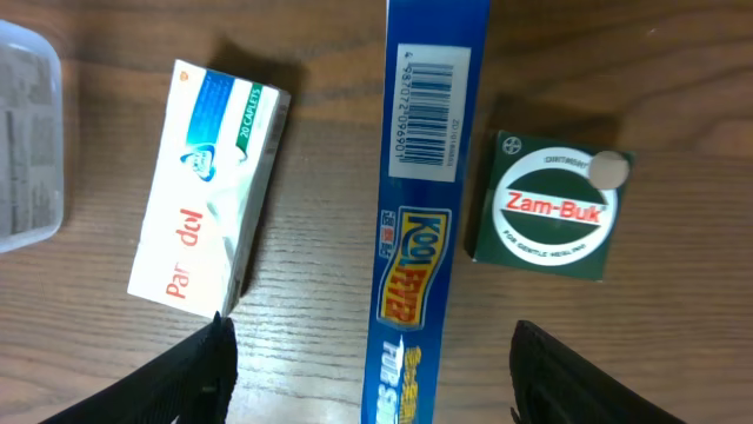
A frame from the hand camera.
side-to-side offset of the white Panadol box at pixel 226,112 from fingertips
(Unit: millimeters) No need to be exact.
left by 69 millimeters
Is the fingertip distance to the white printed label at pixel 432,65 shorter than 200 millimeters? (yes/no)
yes
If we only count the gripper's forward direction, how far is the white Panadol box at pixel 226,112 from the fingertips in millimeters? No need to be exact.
about 107 millimeters
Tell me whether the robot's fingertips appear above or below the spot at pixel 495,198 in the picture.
below
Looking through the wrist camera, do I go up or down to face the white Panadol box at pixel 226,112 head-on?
up
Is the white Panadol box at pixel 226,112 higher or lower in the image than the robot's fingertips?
higher
